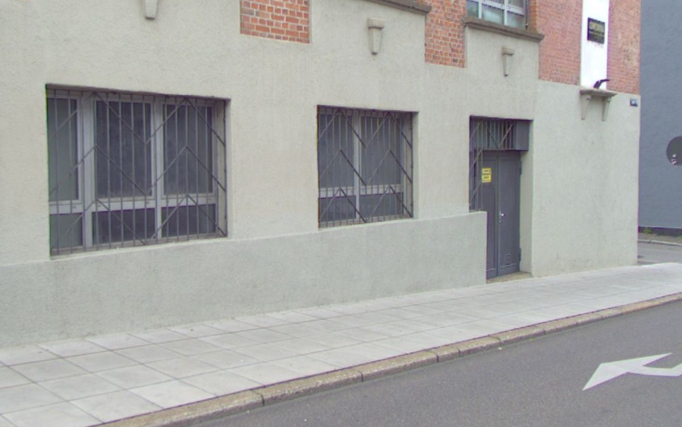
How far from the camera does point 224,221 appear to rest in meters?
8.07

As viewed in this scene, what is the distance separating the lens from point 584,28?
15.4 metres

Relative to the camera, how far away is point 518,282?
1275cm

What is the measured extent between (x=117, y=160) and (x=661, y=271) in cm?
1347

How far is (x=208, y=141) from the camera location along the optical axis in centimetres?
797

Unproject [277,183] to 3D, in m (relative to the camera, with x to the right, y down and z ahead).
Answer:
(-0.79, -0.35, 8.48)

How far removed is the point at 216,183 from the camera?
26.2ft

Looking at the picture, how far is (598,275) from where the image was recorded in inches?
591

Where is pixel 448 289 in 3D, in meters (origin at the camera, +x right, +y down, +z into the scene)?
(1.63, 1.15, 11.41)

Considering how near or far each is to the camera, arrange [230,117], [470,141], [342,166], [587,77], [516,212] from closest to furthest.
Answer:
[230,117]
[342,166]
[470,141]
[516,212]
[587,77]

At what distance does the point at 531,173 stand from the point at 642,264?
525 centimetres

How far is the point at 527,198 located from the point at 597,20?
436 centimetres

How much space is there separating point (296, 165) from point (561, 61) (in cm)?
806

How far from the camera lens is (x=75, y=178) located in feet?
21.8

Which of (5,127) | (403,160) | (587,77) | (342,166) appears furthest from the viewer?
(587,77)

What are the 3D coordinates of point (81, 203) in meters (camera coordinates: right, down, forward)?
(-2.61, -0.09, 6.60)

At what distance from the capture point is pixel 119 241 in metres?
7.00

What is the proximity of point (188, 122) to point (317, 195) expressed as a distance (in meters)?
2.15

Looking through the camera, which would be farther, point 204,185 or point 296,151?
point 296,151

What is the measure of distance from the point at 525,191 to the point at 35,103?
10.3 metres

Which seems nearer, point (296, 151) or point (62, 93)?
point (62, 93)

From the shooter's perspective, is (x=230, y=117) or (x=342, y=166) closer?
(x=230, y=117)

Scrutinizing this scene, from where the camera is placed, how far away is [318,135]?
9053 mm
